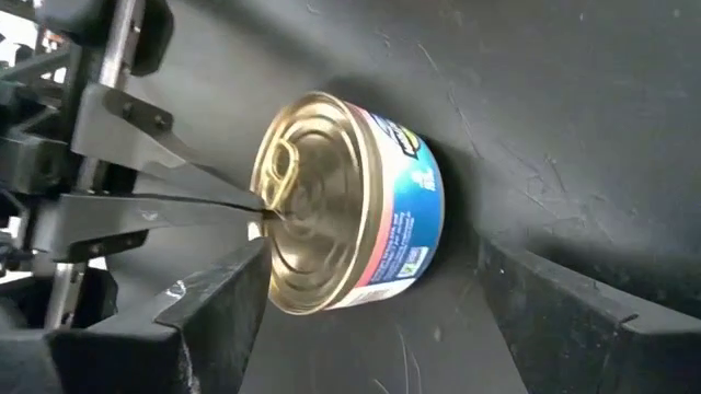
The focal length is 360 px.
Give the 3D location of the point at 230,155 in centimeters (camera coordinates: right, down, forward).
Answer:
(-9.3, -3.0, 28.0)

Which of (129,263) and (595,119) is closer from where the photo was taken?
(595,119)

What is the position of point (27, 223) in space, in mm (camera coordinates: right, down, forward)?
(-135, 12, 148)

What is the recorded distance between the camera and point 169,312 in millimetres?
62

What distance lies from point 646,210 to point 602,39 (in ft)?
0.18

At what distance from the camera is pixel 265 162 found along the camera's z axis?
0.544 feet

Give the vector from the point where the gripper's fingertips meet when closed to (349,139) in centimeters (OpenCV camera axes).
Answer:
(-1.0, -3.8, 1.8)

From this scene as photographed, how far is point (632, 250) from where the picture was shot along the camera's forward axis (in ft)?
0.34

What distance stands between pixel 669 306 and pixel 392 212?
0.269 feet

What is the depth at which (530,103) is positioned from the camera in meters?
0.13

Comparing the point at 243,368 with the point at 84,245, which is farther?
the point at 84,245

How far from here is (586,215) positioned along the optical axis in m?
0.11

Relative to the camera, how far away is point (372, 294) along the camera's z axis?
0.14 metres

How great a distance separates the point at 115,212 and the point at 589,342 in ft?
0.56

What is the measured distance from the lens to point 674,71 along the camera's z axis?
0.334 feet

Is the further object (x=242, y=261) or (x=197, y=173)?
(x=197, y=173)

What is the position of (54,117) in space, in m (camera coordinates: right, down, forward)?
(-0.129, -0.034, 0.154)

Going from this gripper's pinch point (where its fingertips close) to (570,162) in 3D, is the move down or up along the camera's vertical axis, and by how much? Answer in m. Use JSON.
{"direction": "up", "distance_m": 0.029}

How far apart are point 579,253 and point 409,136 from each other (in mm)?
72

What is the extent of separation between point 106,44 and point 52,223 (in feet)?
0.27

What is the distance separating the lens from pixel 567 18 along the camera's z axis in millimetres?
122

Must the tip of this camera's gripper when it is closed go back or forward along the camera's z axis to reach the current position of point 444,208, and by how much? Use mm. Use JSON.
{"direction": "forward", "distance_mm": 32}

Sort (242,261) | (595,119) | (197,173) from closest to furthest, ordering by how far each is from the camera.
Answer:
(242,261) → (595,119) → (197,173)

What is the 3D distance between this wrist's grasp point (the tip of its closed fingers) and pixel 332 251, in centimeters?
2.8

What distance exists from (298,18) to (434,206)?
17.0 cm

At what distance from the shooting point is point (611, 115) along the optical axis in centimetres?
11.1

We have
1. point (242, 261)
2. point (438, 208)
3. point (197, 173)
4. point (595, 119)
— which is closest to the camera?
point (242, 261)
